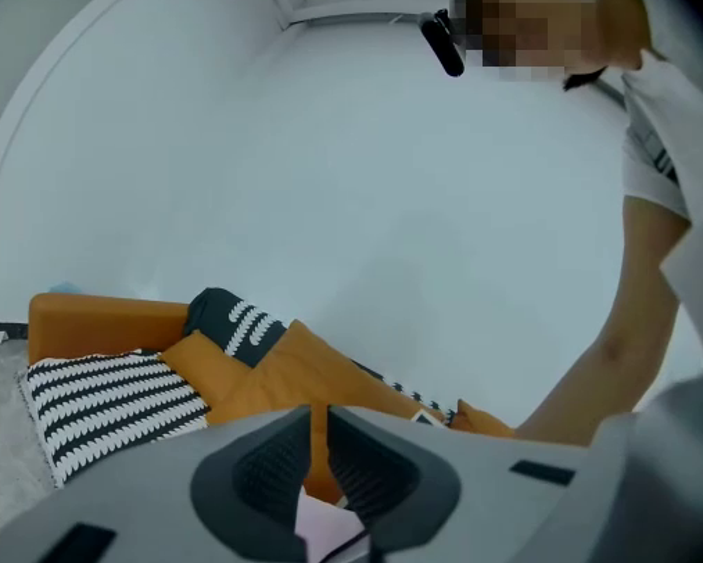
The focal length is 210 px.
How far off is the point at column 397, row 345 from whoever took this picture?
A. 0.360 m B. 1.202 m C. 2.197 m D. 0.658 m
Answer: D
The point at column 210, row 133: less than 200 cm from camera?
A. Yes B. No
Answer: A
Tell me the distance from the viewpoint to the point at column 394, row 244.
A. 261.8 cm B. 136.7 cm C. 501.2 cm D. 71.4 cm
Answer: D
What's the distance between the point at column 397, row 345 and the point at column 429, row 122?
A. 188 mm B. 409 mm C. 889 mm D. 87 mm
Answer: C
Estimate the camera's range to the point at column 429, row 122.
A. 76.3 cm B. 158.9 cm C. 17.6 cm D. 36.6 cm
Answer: A
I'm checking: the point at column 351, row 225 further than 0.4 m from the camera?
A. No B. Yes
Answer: B
